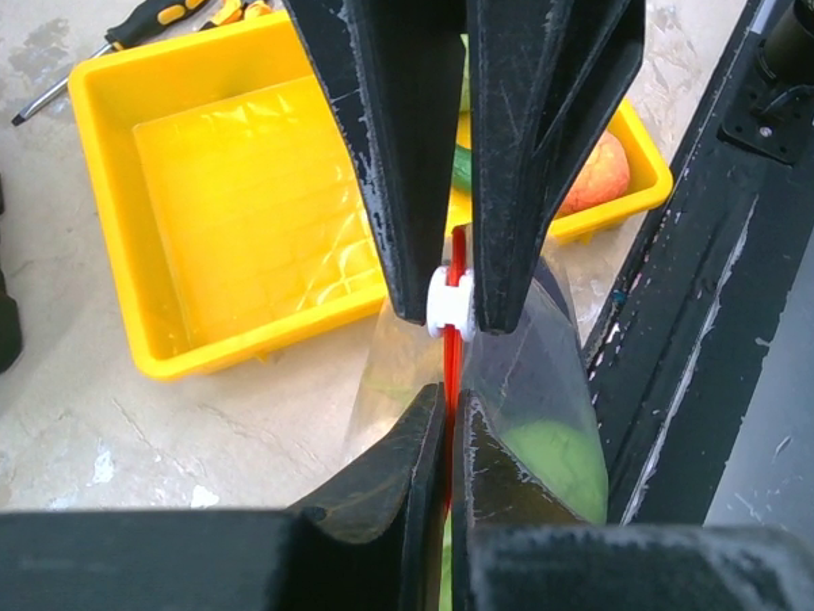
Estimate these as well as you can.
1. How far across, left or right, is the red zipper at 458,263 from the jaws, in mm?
Right by 2 mm.
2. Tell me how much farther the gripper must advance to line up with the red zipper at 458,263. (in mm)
About 9 mm.
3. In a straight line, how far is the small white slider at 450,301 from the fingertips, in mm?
About 35 mm.
